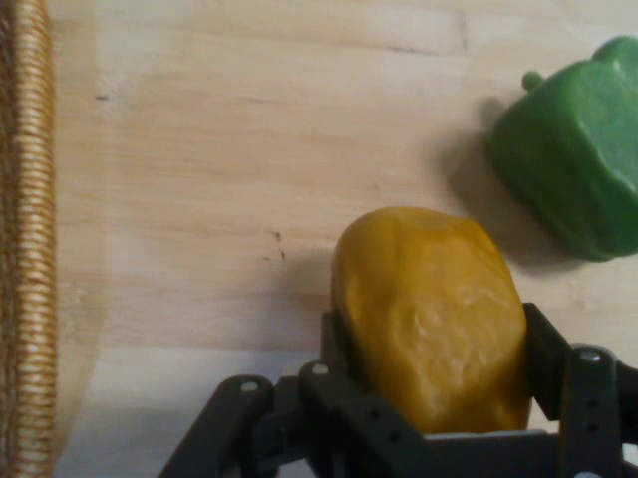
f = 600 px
At what distance from the camera does point (228,109) appear in cm?
27
For the green bell pepper at (572,149) and the wooden cutting board at (199,178), whose distance to the camera is larger?
wooden cutting board
Does point (148,249) lie beyond 20 cm of the camera? Write 1 for yes and 0 for no.
1
Please tell me the depth of point (325,116) as seen from the camera. Use cm.
27
Work out how far the green bell pepper at (572,149) is from the wooden cutting board at (199,178). Use cm.
15
Of point (375,423) and point (356,60), which sits deeper in the scene?
point (356,60)
Point (325,116) is how far from point (228,109) in cm?
4
